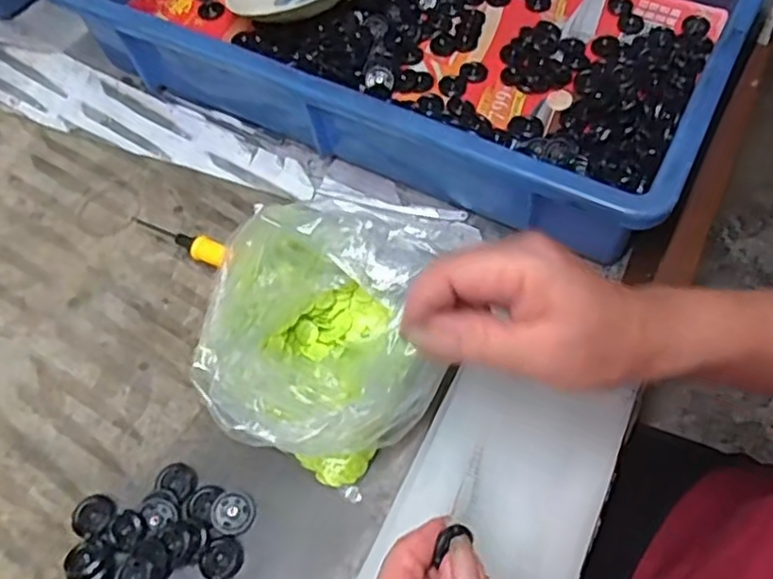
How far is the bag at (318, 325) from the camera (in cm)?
35.4
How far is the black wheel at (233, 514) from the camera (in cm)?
33.3
